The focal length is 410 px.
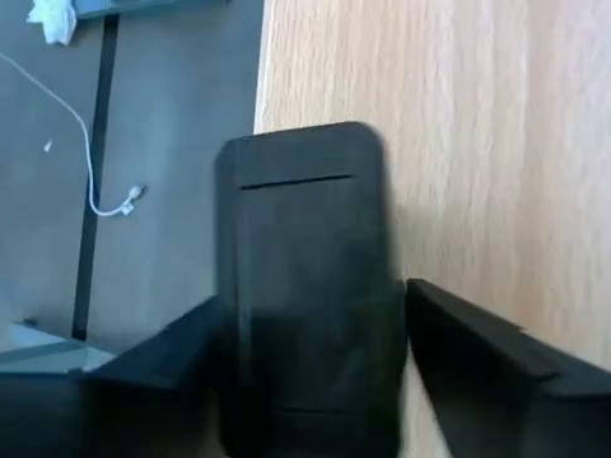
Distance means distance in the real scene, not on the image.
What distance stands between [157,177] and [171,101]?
256 mm

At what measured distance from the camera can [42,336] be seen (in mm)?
1366

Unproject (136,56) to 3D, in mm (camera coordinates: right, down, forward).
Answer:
(-593, -605, 1417)

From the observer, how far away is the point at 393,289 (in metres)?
0.076

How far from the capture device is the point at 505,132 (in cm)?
13.5

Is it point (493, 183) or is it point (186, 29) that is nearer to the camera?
point (493, 183)

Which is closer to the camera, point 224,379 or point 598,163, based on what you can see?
point 224,379

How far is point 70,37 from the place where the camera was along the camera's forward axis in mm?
1549

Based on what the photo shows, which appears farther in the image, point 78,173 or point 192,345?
point 78,173

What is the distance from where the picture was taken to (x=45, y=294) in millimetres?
1467

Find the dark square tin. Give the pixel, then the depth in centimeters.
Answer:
(307,256), 7.7 centimeters

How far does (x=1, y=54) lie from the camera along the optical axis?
1.724 m

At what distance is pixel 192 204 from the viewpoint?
1.262 metres

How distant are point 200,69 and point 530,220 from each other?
1343 mm

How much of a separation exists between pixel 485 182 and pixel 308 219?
3.27 inches

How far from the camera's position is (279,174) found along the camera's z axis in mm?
79

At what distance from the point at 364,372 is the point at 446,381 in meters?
0.024

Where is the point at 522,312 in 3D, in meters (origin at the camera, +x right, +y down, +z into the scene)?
(0.066, 0.025, 0.128)
